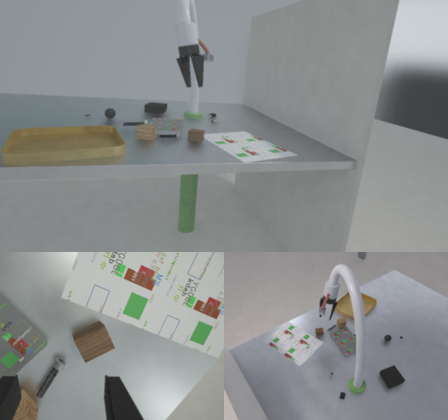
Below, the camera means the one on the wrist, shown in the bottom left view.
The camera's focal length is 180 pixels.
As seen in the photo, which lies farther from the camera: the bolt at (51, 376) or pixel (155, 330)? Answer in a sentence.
Of the bolt at (51, 376) and pixel (155, 330), the more distant from the viewpoint is pixel (155, 330).
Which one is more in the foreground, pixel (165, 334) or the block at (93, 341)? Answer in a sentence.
In the comparison between pixel (165, 334) and the block at (93, 341), the closer to the camera is the block at (93, 341).
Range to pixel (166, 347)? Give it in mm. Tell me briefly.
Pixel (166, 347) sits 321 mm from the camera.
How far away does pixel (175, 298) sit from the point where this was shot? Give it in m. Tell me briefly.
Pixel (175, 298) is at a depth of 0.298 m.
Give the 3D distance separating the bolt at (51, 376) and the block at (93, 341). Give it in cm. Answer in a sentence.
The direct distance between the bolt at (51, 376) and the block at (93, 341) works out to 8.7 cm.
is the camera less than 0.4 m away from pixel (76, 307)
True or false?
True
